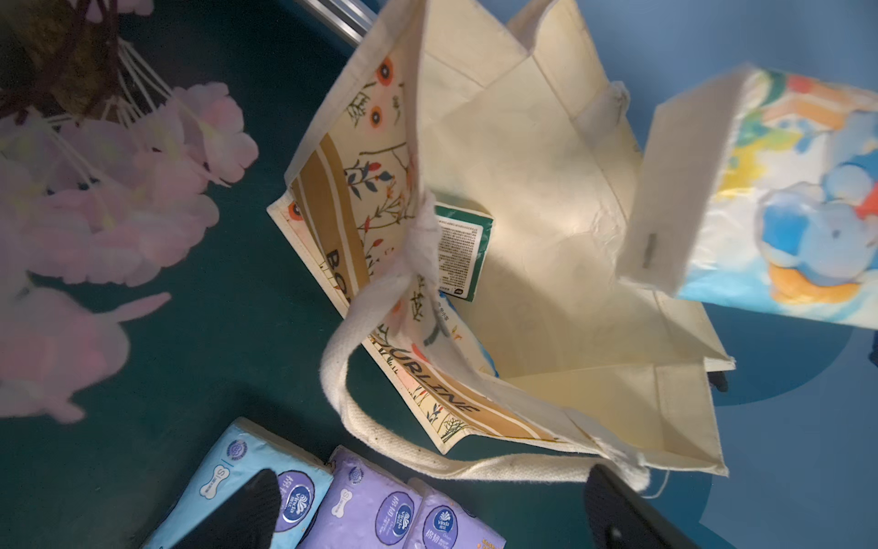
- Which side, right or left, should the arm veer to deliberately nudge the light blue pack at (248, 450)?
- Left
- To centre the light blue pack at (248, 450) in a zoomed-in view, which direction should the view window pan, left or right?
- Left
